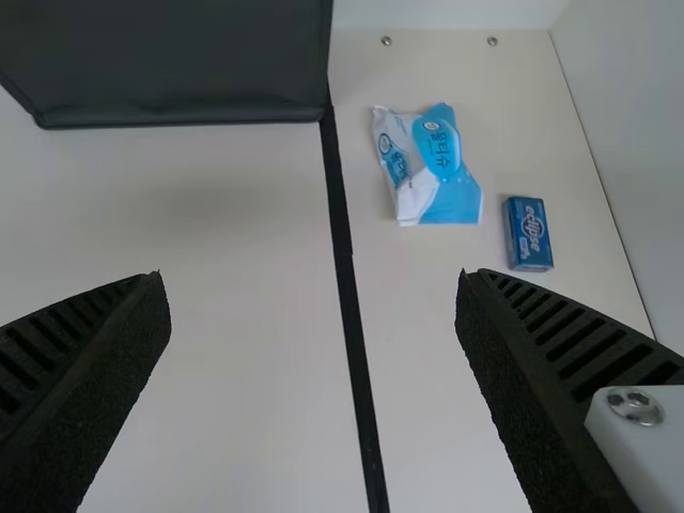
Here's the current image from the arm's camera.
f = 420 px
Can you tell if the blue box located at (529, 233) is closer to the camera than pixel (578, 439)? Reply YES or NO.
NO
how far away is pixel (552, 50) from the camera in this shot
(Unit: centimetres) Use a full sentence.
The depth of pixel (552, 50) is 54.6cm.
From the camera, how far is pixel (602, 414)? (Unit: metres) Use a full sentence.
Pixel (602, 414) appears at a camera distance of 0.060m.
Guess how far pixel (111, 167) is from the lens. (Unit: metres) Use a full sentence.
From where the picture was taken, pixel (111, 167) is about 0.423m away.
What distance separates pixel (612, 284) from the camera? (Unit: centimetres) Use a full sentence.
The camera sees pixel (612, 284) at a depth of 44.1cm.
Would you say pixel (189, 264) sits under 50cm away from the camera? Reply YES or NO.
YES
